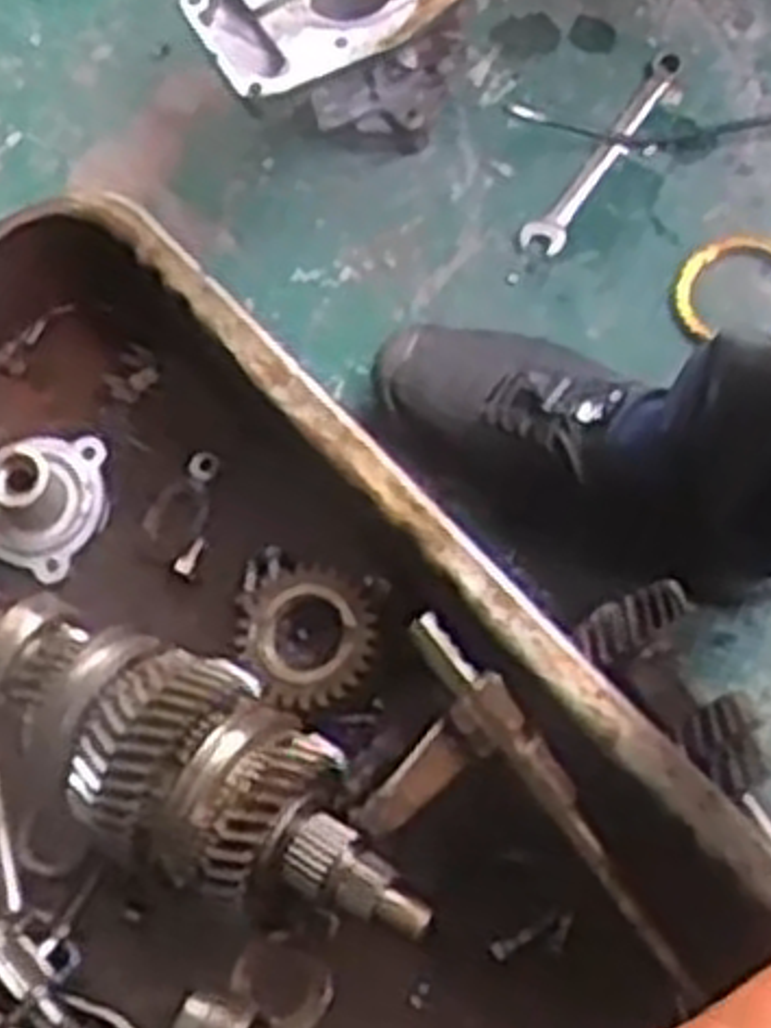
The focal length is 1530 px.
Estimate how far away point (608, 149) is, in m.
0.99
